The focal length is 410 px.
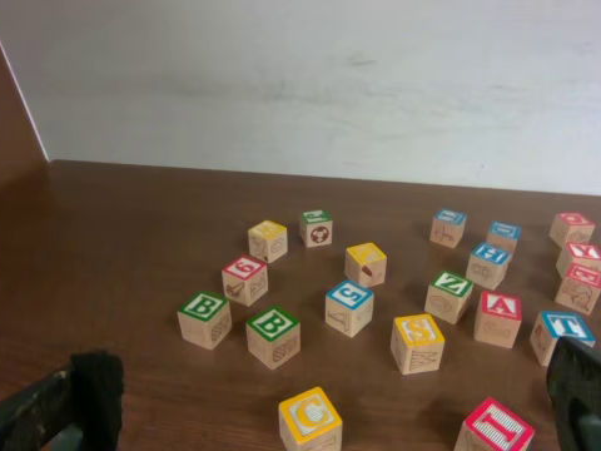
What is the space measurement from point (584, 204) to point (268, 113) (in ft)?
1.520

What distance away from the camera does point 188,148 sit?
0.648 m

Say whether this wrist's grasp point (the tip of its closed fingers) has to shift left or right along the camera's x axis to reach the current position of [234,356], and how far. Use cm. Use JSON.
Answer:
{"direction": "left", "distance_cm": 5.6}

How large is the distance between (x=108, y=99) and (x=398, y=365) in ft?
1.886

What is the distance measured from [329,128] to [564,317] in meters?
0.391

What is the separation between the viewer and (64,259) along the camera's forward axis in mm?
447

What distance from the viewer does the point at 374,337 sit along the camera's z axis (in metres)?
0.335

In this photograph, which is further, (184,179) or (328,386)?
(184,179)

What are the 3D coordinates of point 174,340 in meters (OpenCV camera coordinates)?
(-0.103, 0.094, 0.338)

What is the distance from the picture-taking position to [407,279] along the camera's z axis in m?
0.403

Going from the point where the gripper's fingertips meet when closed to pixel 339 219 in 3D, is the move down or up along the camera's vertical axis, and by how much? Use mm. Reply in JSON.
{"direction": "up", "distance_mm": 41}

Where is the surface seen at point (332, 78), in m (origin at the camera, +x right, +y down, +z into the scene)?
(0.044, -0.201, 0.556)

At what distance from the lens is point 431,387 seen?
0.290m

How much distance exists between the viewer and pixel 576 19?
46.9 centimetres

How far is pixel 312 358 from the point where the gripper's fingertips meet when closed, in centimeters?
23.4

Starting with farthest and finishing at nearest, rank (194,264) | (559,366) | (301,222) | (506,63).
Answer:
(506,63) > (301,222) > (194,264) > (559,366)

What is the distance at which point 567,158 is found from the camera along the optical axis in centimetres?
54.7

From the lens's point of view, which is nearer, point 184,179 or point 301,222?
point 301,222

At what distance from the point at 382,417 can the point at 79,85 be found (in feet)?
2.068

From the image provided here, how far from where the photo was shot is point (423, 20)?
1.646 ft

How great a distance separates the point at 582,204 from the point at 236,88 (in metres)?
0.514

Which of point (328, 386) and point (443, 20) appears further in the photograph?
point (443, 20)

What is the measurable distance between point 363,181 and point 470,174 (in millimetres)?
156

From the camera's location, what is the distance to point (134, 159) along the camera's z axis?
2.220 feet

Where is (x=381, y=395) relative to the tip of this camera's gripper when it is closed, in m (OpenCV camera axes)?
(0.053, 0.087, 0.191)

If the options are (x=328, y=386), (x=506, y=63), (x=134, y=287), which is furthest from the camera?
(x=506, y=63)

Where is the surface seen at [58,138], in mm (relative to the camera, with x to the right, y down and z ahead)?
(-396, -142, 684)
